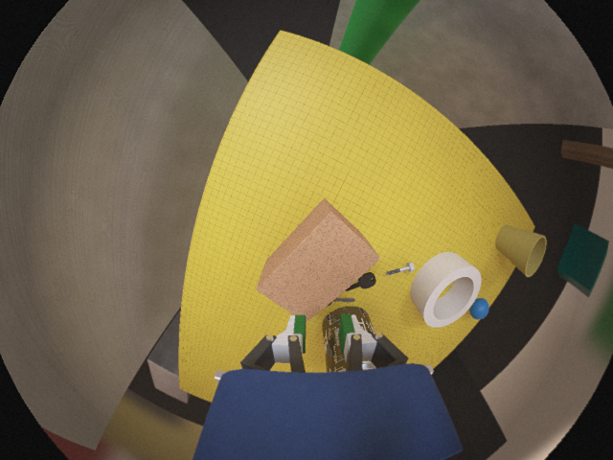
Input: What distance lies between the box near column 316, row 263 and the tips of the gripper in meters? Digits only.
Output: 0.058
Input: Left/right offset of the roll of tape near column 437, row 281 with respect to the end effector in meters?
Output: right by 0.155
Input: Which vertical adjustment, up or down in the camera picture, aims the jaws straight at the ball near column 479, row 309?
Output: down
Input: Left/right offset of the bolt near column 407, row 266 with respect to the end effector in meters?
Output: right by 0.123
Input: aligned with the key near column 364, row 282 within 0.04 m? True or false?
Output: false
